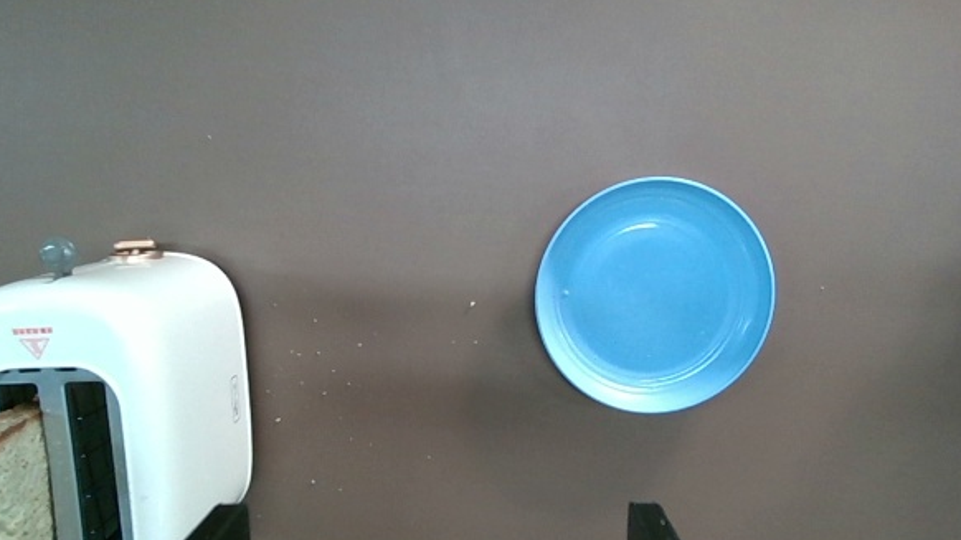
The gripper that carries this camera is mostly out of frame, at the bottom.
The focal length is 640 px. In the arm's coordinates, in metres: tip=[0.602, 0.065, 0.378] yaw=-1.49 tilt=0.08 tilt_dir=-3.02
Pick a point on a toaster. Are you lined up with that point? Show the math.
Toaster: at (124, 345)
Spot straight below the gripper: (467, 272)
Error right in the picture ≈ -0.205 m
Error up in the picture ≈ -0.013 m
Picture right, in the arm's axes = (cos(yaw), sin(yaw)) = (cos(-1.49), sin(-1.49)) = (0.081, -0.997)
Picture up, in the arm's axes = (-sin(yaw), cos(yaw)) = (0.997, 0.081)
Move = error right · picture right + error up · picture up = -0.205 · (0.081, -0.997) + (-0.013) · (0.997, 0.081) = (-0.030, 0.203) m
Goal = tip + move = (0.602, 0.065) + (-0.030, 0.203) = (0.572, 0.268) m
Distance to move = √((-0.030)² + 0.203²) = 0.205 m
Lined up (within 0.02 m)? 0.205 ≥ 0.02, so no
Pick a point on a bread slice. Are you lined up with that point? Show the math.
Bread slice: at (0, 506)
Spot straight below the gripper: (467, 272)
Error right in the picture ≈ -0.266 m
Error up in the picture ≈ -0.096 m
Picture right, in the arm's axes = (cos(yaw), sin(yaw)) = (cos(-1.49), sin(-1.49)) = (0.081, -0.997)
Picture up, in the arm's axes = (-sin(yaw), cos(yaw)) = (0.997, 0.081)
Move = error right · picture right + error up · picture up = -0.266 · (0.081, -0.997) + (-0.096) · (0.997, 0.081) = (-0.117, 0.257) m
Goal = tip + move = (0.602, 0.065) + (-0.117, 0.257) = (0.485, 0.322) m
Distance to move = √((-0.117)² + 0.257²) = 0.282 m
Lined up (within 0.02 m)? 0.282 ≥ 0.02, so no
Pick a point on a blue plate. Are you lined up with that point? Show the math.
Blue plate: at (658, 284)
Spot straight below the gripper: (467, 272)
Error right in the picture ≈ 0.161 m
Error up in the picture ≈ -0.014 m
Picture right, in the arm's axes = (cos(yaw), sin(yaw)) = (cos(-1.49), sin(-1.49)) = (0.081, -0.997)
Picture up, in the arm's axes = (-sin(yaw), cos(yaw)) = (0.997, 0.081)
Move = error right · picture right + error up · picture up = 0.161 · (0.081, -0.997) + (-0.014) · (0.997, 0.081) = (-0.001, -0.162) m
Goal = tip + move = (0.602, 0.065) + (-0.001, -0.162) = (0.601, -0.097) m
Distance to move = √((-0.001)² + (-0.162)²) = 0.162 m
Lined up (within 0.02 m)? 0.162 ≥ 0.02, so no
